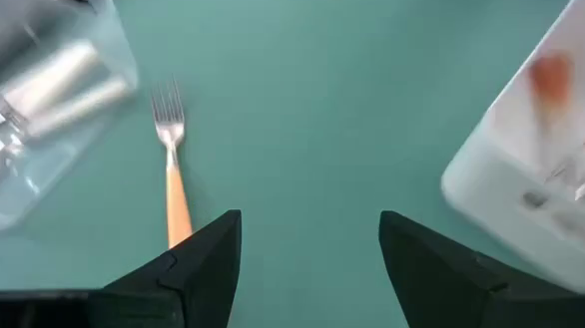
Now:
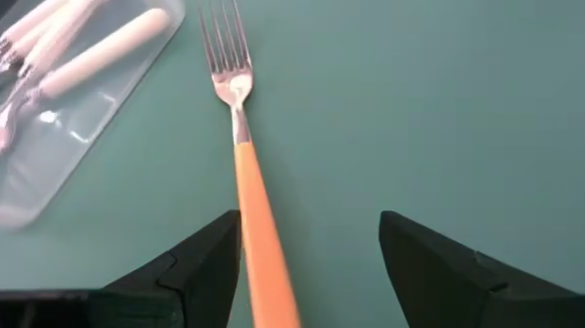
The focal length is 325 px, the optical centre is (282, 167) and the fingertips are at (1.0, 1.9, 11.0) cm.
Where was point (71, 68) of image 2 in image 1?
[51, 118]
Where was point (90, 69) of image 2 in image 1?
[66, 119]
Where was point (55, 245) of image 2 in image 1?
[25, 246]
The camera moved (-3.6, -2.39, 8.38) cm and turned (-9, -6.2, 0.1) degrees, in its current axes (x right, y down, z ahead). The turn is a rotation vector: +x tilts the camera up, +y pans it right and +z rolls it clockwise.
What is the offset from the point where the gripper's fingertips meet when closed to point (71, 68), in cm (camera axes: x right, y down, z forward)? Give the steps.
In image 1: (51, 118)
Lens distortion: small
Without the rotation = (51, 118) rotated by (9, 6.2, -0.1) degrees = (93, 70)
Parallax in x = 93 - 71 = 22 px
Pixels from centre = 93 - 282 = -189 px
Depth = (focal length × move right - pixels from centre × move ahead) / parallax = (325 × (-3.6) - (-189) × 8.38) / 22 = (-1170 - (-1583.82)) / 22 = 413.82 / 22 = 18.8 cm
Right of the camera ≈ -12.4 cm
Down from the camera ≈ -5.9 cm
Offset = (right, down, depth) - fingertips = (-12.4, -5.9, 18.8) - (1.0, 1.9, 11.0) = (-13.4, -7.8, 7.8) cm
Would closing now pinch that exact spot? no
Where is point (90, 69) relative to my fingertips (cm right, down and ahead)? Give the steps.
In image 1: (66, 119)
Lens distortion: small, but the point shifts too little to triangulate reliably
Depth ≈ 19.2 cm
Right of the camera ≈ -11.5 cm
Down from the camera ≈ -5.9 cm
Offset = (right, down, depth) - fingertips = (-11.5, -5.9, 19.2) - (1.0, 1.9, 11.0) = (-12.5, -7.8, 8.2) cm
Would closing now pinch that exact spot? no
